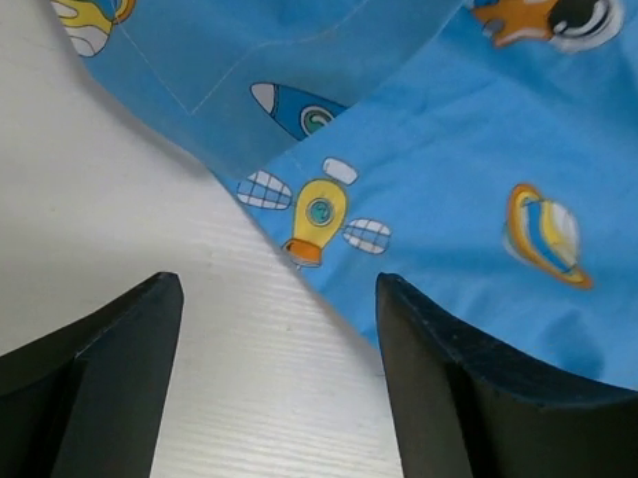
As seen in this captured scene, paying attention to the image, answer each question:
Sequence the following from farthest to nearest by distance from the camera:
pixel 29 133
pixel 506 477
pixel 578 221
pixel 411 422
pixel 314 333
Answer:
pixel 578 221, pixel 314 333, pixel 29 133, pixel 411 422, pixel 506 477

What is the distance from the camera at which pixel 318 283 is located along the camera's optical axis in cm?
22.7

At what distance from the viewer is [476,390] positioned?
0.071m

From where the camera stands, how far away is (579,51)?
23.1 cm

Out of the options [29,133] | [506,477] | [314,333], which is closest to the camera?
[506,477]

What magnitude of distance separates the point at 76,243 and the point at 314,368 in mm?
111

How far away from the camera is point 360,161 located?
0.227 meters

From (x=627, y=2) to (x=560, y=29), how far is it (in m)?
0.030

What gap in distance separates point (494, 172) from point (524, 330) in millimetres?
72

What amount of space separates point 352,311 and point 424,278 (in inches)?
1.39

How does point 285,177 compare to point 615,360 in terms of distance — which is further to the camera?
point 615,360

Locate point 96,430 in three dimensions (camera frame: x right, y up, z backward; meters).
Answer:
(-0.038, -0.032, -0.090)

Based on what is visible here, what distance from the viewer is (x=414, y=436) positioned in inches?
4.23

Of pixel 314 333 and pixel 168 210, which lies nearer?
pixel 168 210

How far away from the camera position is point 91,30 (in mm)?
179

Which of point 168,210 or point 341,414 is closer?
point 168,210

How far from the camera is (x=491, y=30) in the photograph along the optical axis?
22.3 cm

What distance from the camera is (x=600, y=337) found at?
0.246 metres

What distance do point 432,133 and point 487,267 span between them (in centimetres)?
6.5

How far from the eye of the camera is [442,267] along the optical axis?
0.241m

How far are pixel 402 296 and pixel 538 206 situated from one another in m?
0.155

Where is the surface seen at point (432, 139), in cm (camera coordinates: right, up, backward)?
(4.9, 4.3, -23.3)

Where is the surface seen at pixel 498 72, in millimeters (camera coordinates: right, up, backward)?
(79, 74, -237)
